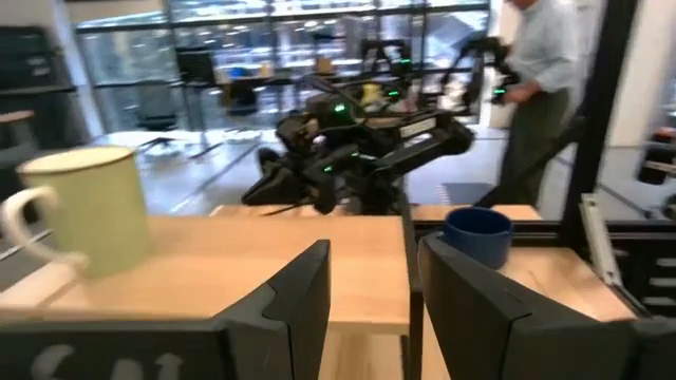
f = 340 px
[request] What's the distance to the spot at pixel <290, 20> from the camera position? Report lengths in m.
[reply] 3.607
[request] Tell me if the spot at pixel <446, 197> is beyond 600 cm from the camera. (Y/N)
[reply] N.
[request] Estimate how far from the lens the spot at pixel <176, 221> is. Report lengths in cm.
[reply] 47.0
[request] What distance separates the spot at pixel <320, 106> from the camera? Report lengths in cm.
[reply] 53.0
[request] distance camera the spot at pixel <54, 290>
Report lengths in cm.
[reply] 33.6
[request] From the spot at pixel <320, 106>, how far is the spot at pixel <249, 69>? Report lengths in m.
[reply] 3.555
